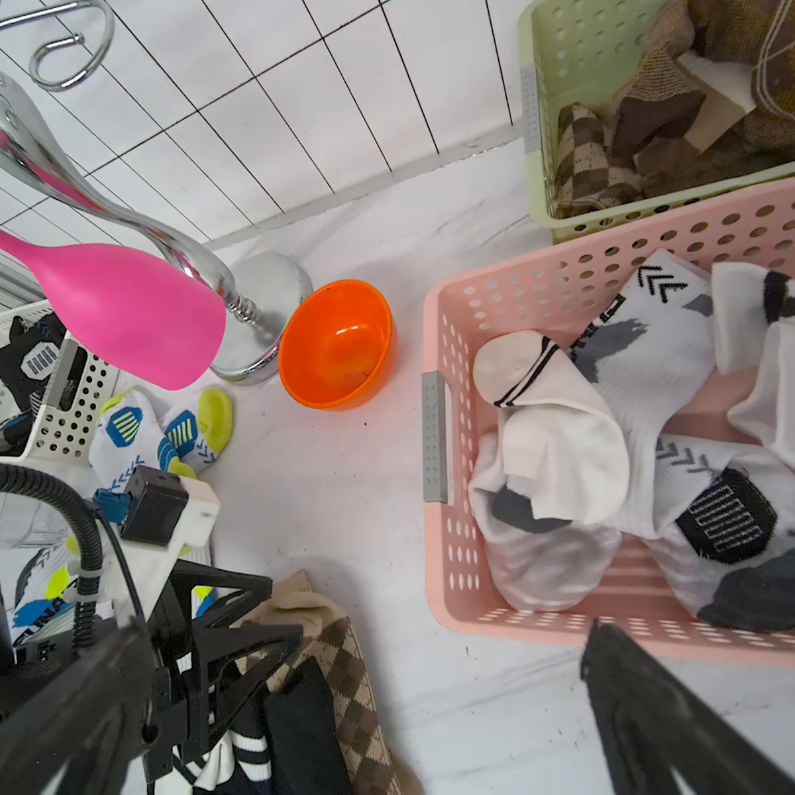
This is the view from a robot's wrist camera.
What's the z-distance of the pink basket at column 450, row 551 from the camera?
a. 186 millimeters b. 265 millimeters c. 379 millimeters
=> b
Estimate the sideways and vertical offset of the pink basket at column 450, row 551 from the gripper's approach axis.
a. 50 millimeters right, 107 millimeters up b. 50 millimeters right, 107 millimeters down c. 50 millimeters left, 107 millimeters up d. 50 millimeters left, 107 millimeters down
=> b
